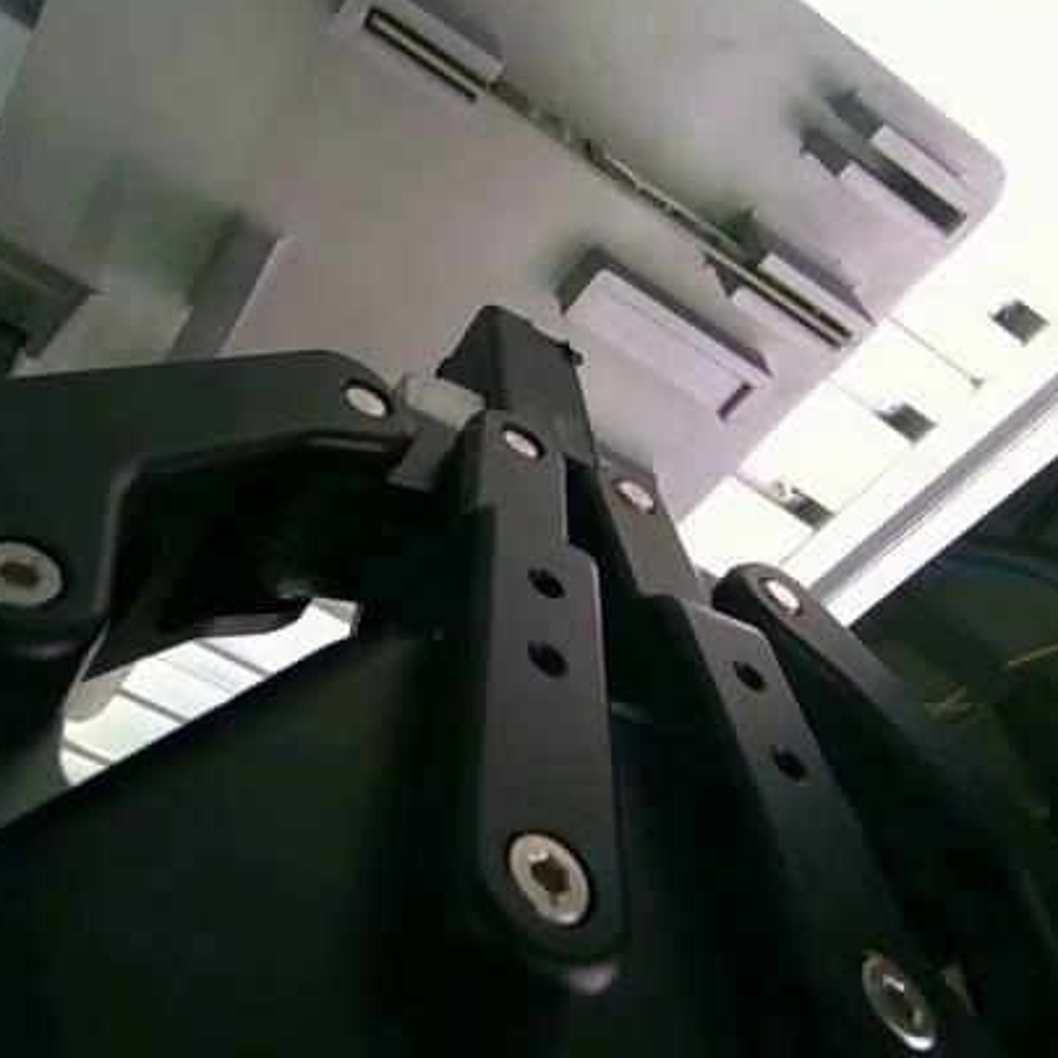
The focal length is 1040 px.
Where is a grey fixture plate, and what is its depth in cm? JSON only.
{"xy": [186, 97], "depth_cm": 25.1}
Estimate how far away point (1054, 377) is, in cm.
29.2
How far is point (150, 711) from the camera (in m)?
0.376
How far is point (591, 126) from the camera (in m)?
0.249
